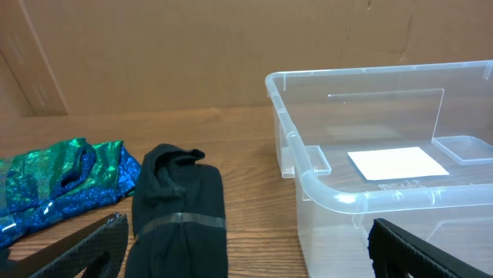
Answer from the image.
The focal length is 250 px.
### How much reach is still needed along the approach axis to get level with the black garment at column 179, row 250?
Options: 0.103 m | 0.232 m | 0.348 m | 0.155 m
0.103 m

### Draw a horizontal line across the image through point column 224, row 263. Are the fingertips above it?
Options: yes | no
yes

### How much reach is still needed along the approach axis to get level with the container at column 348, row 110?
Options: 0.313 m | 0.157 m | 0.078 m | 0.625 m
0.313 m

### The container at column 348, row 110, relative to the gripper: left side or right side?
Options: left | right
right

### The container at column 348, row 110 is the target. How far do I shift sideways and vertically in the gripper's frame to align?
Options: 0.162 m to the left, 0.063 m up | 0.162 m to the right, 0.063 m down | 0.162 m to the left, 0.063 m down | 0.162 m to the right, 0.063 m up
0.162 m to the right, 0.063 m down

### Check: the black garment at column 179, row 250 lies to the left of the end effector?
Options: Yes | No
Yes

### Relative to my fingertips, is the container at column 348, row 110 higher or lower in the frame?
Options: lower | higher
higher

